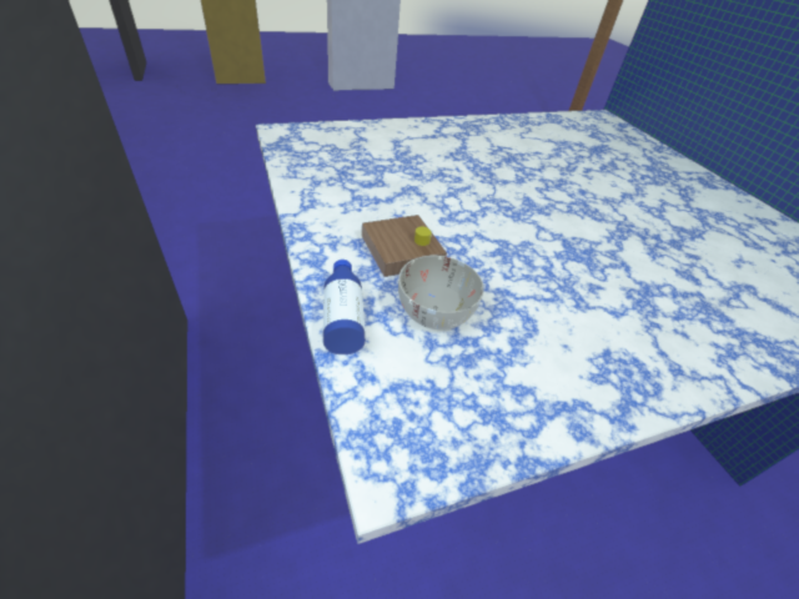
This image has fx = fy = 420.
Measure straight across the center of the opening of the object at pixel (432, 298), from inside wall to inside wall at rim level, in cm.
12 centimeters
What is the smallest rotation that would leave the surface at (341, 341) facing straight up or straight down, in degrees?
90°
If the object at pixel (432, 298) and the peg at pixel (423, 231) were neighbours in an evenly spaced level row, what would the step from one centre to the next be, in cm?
14 centimeters
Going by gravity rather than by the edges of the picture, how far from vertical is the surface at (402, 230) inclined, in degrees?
90°
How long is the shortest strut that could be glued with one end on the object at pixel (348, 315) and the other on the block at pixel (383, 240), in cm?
5 centimeters
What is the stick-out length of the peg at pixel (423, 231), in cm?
2 centimeters
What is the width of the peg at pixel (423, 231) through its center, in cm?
3 centimeters
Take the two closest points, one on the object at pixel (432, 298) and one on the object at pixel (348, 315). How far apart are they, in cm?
5 centimeters
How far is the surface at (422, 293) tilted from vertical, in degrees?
89°
